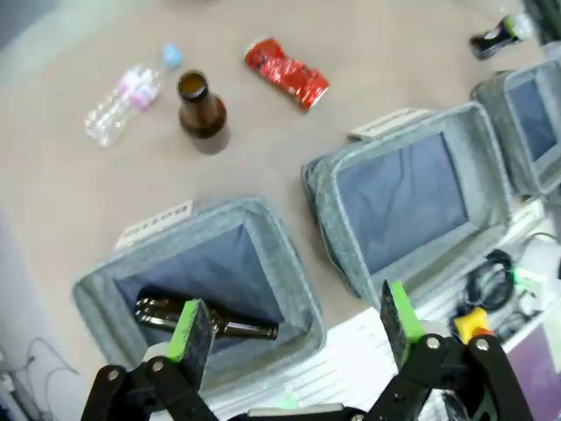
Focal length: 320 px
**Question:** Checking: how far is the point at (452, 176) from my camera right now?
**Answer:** About 47.9 centimetres

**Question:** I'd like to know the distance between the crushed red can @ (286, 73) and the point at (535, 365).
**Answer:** About 95.3 centimetres

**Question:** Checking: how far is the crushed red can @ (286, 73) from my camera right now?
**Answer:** About 40.8 centimetres

